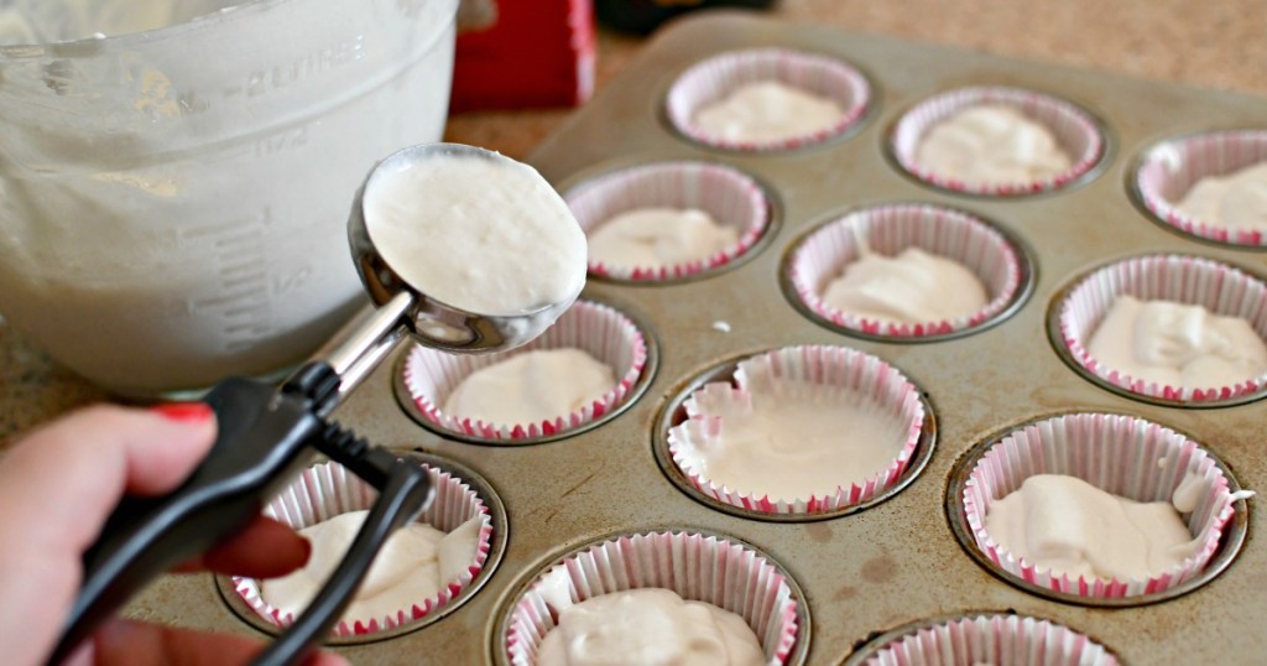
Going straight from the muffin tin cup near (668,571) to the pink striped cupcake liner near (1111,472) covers 0.118 meters.
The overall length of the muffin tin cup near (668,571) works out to 0.069 meters.
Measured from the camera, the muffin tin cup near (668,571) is 0.457 meters away.
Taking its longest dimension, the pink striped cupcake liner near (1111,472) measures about 0.071 meters.
